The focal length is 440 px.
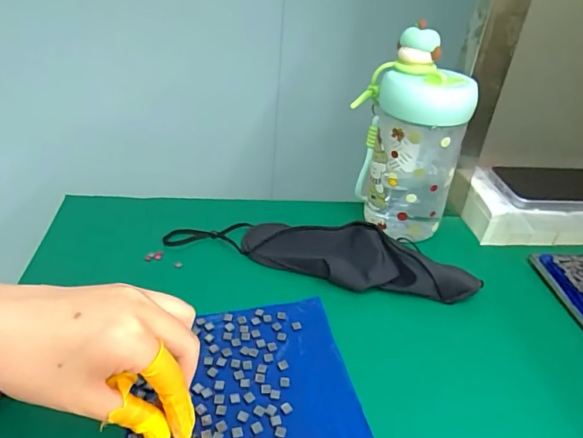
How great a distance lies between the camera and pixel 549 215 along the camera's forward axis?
46.3 centimetres

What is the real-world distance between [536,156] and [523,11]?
0.194 meters

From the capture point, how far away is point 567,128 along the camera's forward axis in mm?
503

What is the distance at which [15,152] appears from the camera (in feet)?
2.752

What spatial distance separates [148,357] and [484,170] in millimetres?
420

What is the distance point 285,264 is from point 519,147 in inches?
12.35

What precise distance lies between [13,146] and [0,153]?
0.084 ft

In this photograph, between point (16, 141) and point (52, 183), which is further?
point (52, 183)

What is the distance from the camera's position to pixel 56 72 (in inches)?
28.88

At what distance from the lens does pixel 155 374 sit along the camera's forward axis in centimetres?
23.8

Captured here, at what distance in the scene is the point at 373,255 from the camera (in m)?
0.405

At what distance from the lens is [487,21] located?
0.387m

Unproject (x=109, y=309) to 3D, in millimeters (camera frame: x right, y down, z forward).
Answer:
(-96, 47, 233)

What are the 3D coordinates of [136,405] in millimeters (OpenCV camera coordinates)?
(-87, 105, 249)

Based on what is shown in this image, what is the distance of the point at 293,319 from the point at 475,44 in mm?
297

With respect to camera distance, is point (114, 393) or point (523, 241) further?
point (523, 241)

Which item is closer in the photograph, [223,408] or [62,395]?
[62,395]

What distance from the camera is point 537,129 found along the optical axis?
0.502 meters

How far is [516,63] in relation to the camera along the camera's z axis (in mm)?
436

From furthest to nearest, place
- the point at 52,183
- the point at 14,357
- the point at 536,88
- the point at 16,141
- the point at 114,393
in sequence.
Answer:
the point at 52,183 > the point at 16,141 > the point at 536,88 > the point at 114,393 > the point at 14,357

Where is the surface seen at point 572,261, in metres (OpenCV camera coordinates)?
(0.276, 0.041, 0.435)

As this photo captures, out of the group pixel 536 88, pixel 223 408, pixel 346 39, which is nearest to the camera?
pixel 223 408

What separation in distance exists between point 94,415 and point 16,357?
2.02 inches
